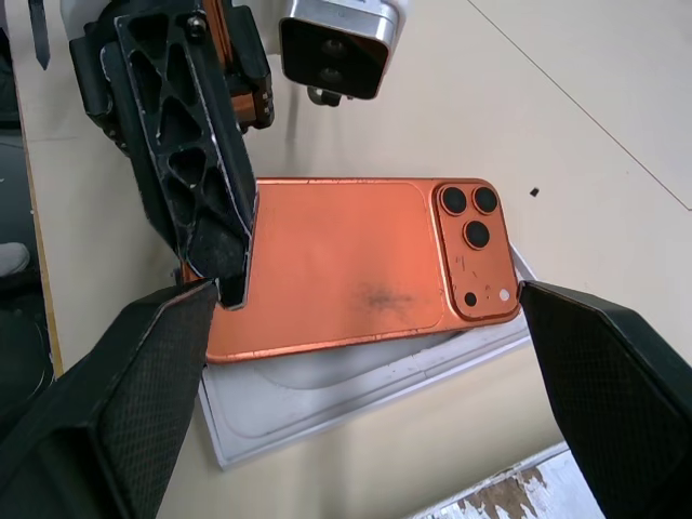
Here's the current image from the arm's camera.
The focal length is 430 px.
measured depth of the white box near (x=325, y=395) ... 198 mm
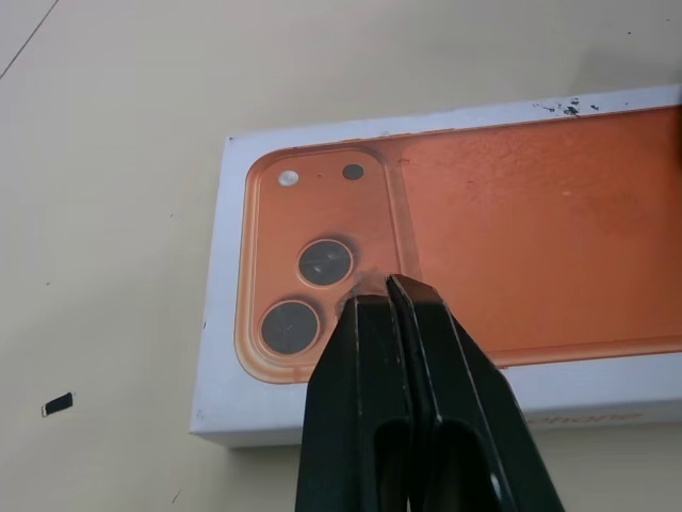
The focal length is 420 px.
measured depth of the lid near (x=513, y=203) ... 121 mm
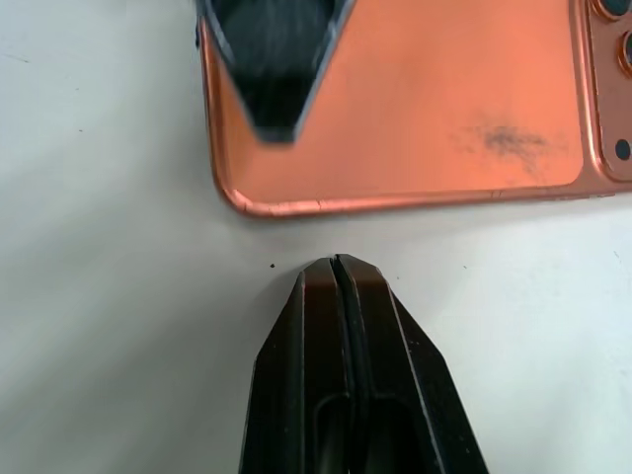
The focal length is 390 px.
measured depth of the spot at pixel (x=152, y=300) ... 91 mm
